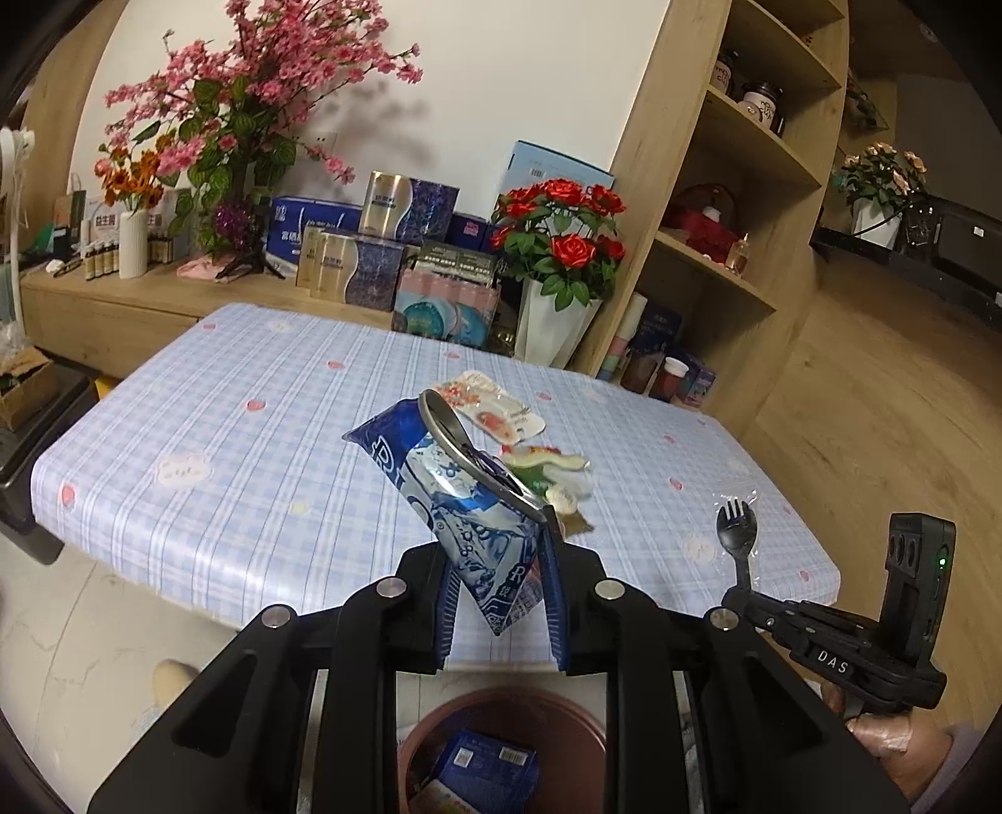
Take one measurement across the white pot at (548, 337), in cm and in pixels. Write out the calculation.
Real span ≈ 14.3 cm
Edges: (519, 317), (582, 337)
Span in pixels = √((582 - 519)² + (337 - 317)²) = 66 px
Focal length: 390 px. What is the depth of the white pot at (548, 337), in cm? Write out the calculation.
Depth = focal length × real span / span in pixels = 390 × 14.3 / 66 = 84.5 cm
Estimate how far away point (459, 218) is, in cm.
86.6
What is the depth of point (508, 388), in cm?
66.2
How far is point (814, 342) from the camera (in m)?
0.734
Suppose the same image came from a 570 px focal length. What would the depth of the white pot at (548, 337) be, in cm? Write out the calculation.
Depth = focal length × real span / span in pixels = 570 × 14.3 / 66 = 123.5 cm
